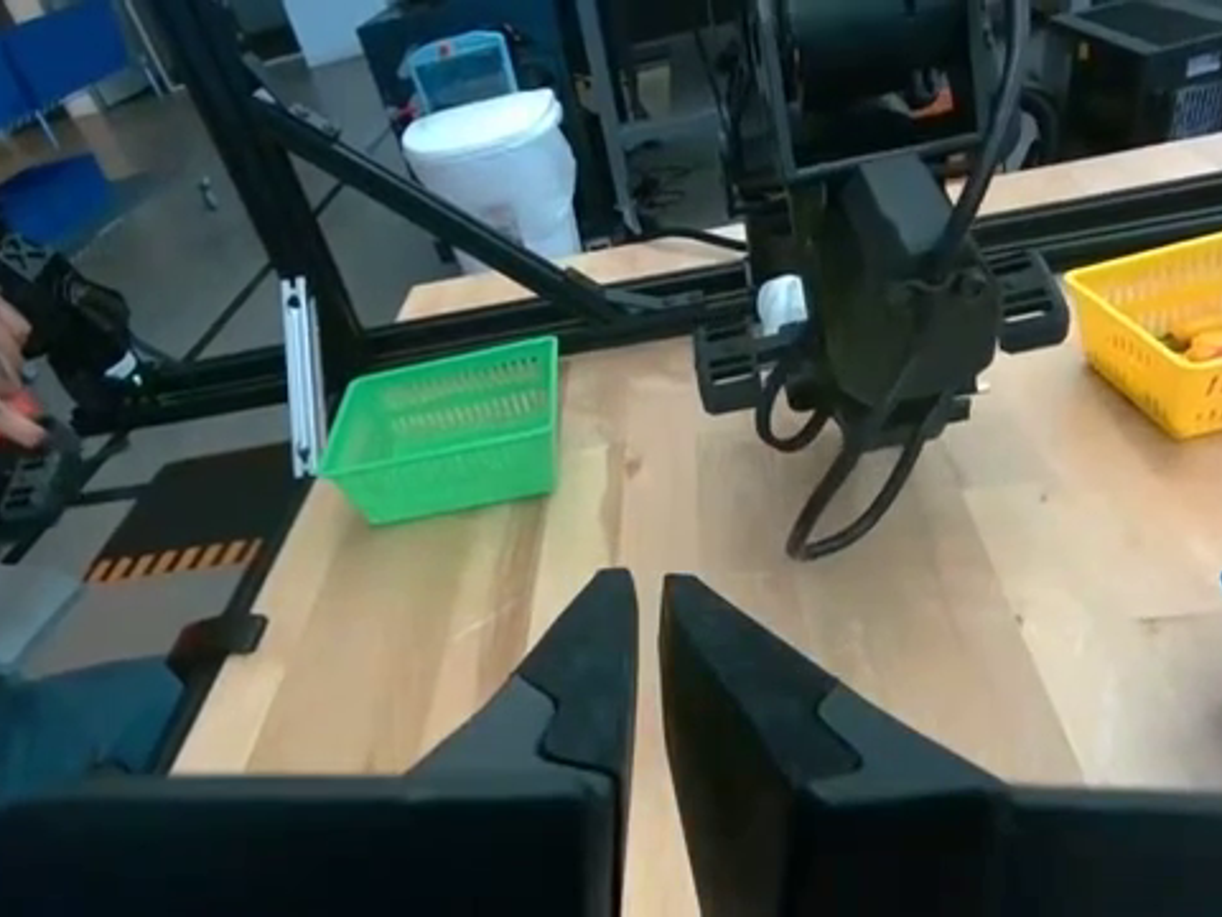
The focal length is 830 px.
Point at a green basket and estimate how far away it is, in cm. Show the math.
Pixel: (406, 472)
Endpoints: (324, 457), (557, 413)
Apparent span = √((557 − 324)² + (457 − 413)²) = 237 px
Physical span ≈ 15.9 cm
Depth = focal length × physical span / apparent span = 830 × 15.9 / 237 = 55.7 cm
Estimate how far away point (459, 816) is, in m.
0.035
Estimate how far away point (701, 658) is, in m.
0.082
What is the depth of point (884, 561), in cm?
41.9
